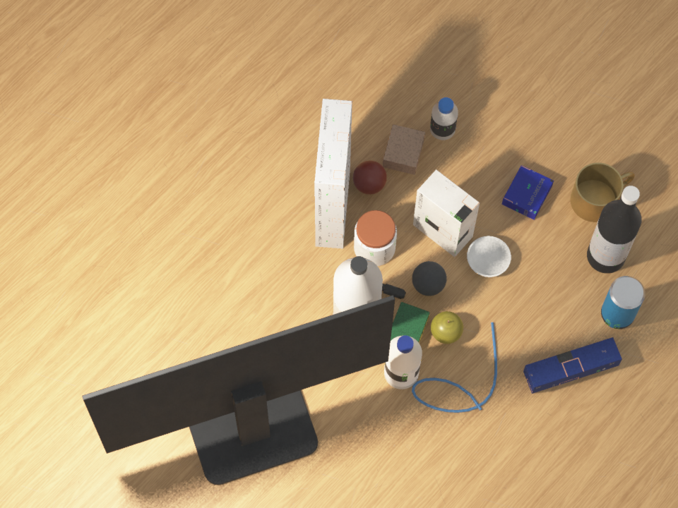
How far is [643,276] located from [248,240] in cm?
77.0

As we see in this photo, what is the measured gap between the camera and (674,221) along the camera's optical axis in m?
3.459

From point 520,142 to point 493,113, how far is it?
0.082 m

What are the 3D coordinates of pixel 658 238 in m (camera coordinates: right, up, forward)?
(0.625, 0.030, 3.445)

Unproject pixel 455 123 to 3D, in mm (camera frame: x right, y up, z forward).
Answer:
(231, 258, 3483)

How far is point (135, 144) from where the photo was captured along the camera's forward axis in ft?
11.519

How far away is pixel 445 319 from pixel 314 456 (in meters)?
0.356

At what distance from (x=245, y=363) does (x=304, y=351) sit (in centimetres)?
10.9

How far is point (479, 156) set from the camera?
11.506 ft

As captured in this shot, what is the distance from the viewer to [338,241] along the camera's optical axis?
11.152 ft

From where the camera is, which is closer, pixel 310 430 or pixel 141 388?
pixel 141 388

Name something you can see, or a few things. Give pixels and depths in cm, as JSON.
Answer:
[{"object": "jar", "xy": [376, 237], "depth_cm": 333.0}]

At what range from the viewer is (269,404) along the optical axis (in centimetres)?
330.4

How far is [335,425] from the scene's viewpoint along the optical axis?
3.301 metres

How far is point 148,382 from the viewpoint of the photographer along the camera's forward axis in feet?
9.340

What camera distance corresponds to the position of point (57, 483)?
325.5 cm

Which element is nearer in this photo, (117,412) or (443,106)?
(117,412)

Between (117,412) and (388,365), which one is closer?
(117,412)
